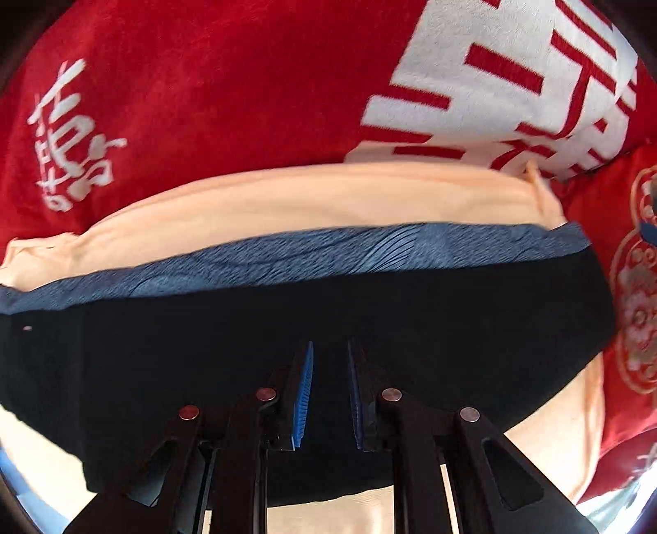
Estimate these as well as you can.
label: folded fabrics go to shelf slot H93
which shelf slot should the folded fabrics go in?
slot H93
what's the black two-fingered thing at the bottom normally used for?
gripping and picking things up
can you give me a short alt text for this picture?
a robot gripper reaches over layered black, blue-grey, peach and red fabrics.
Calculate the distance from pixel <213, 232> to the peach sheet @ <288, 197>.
About 5.3 centimetres.
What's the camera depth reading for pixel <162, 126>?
About 10.3 centimetres.
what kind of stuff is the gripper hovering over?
a pile of fabric items
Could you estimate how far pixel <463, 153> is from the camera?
About 16.4 centimetres.
